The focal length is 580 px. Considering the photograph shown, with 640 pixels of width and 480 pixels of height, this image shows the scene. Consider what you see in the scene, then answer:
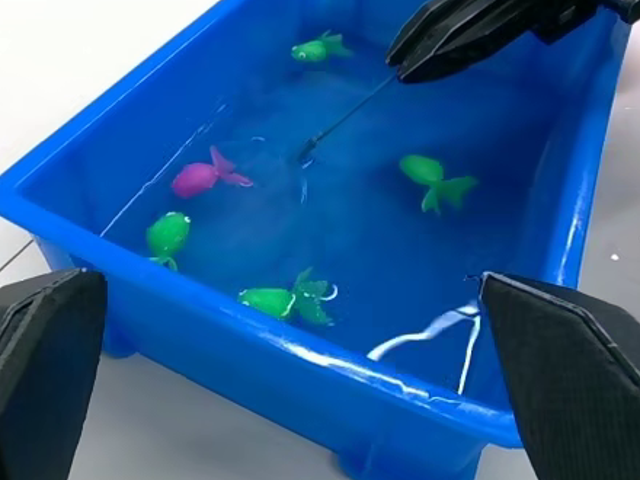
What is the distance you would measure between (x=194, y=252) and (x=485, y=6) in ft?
0.546

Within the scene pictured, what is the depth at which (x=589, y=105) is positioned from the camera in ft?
0.799

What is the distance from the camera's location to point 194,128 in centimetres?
29.5

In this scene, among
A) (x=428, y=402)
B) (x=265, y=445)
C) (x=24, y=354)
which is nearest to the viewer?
(x=24, y=354)

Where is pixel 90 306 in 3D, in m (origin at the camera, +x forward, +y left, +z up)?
(0.088, 0.037, -0.011)

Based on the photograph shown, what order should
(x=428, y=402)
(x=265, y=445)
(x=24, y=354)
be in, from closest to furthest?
(x=24, y=354) < (x=428, y=402) < (x=265, y=445)

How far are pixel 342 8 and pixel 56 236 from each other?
25.9 cm

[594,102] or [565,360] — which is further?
[594,102]

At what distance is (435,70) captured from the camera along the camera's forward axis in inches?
10.15

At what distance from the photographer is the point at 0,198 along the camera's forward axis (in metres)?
0.191

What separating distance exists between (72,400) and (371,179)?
0.237 meters

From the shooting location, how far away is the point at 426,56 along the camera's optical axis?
0.825 feet

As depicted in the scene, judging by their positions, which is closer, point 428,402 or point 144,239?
point 428,402

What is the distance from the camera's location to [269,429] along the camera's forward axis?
228 mm

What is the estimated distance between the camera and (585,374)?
0.073 metres

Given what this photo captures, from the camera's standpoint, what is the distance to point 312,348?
0.534 ft

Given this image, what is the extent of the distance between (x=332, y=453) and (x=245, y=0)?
8.73 inches

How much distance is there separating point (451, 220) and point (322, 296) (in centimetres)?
7.8

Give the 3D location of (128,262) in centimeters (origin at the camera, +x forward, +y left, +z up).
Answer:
(17.7, 6.1, -0.7)

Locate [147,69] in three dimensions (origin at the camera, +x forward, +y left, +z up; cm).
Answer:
(24.6, 7.6, 7.4)

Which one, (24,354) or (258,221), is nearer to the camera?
(24,354)

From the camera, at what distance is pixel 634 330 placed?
0.073 metres

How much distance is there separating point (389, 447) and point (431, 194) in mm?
139
